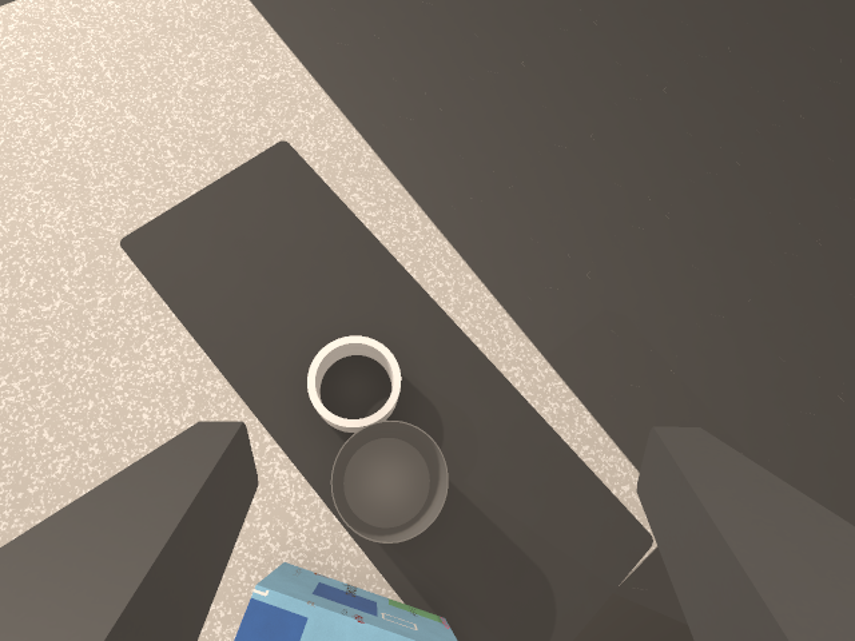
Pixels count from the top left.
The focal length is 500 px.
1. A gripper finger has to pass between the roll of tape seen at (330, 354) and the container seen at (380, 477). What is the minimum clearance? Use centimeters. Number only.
0.9
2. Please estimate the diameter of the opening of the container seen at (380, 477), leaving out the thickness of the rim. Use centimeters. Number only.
9.2
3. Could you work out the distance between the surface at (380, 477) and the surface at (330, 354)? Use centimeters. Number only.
13.3
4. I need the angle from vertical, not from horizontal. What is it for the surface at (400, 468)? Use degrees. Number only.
90
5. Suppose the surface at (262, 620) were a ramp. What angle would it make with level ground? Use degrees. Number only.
0
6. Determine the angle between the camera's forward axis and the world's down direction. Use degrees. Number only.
19
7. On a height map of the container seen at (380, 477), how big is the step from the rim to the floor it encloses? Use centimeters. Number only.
10.4
